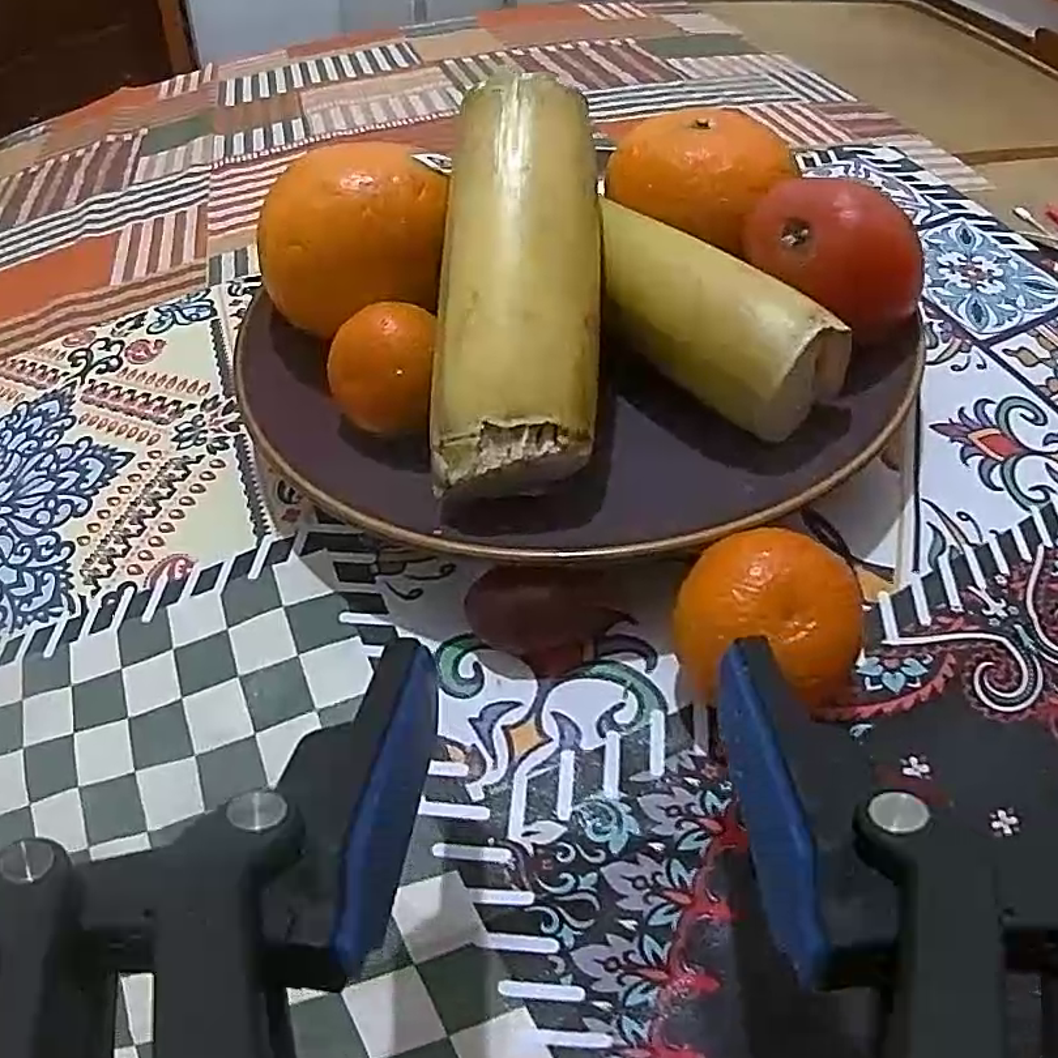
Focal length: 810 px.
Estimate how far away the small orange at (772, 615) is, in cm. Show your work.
Real span ≈ 3.5 cm
Edges: (674, 611), (859, 620)
Apparent span = √((859 − 674)² + (620 − 611)²) = 185 px
Depth = focal length × real span ÷ apparent span = 810 × 3.5 ÷ 185 = 15.3 cm
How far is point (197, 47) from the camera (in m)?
1.703
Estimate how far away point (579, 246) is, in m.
0.181
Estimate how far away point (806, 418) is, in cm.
19.5
